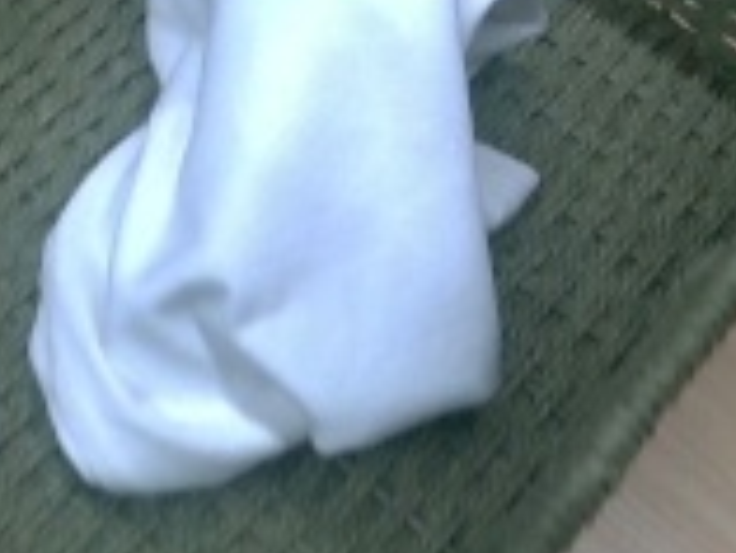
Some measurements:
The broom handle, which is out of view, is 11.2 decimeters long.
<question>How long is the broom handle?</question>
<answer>The broom handle is 11.2 decimeters long.</answer>
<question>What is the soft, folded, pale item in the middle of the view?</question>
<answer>A white cloth</answer>
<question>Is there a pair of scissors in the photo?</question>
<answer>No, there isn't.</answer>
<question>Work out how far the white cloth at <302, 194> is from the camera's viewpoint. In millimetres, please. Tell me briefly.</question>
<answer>Looks like 228 mm.</answer>
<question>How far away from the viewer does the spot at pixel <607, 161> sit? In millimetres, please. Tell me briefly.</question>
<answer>Somewhere near 312 mm.</answer>
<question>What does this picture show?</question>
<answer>A crumpled white cloth lies on a dark green woven surface, with a pale wood-like surface visible at the lower right corner.</answer>
